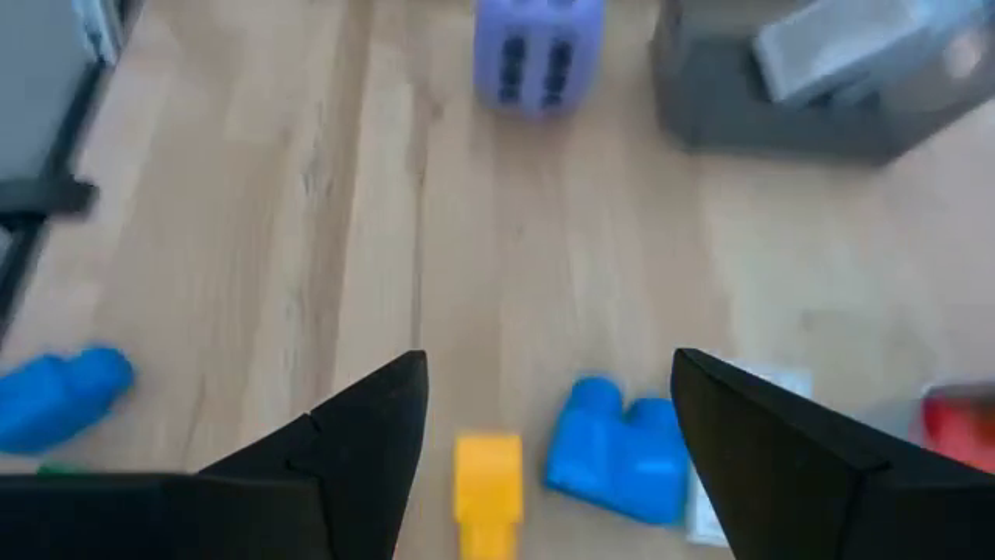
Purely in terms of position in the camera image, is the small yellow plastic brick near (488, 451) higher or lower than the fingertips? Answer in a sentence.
In the camera image, the small yellow plastic brick near (488, 451) appears lower than the fingertips.
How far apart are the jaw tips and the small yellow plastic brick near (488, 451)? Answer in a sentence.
The small yellow plastic brick lies roughly 5.6 inches from the fingertips.
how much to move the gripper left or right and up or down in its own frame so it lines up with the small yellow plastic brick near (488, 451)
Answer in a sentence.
It's 0.6 inches left and 4.0 inches down in the gripper's frame.
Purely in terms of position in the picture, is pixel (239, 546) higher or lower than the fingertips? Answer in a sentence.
In the picture, pixel (239, 546) appears lower than the fingertips.
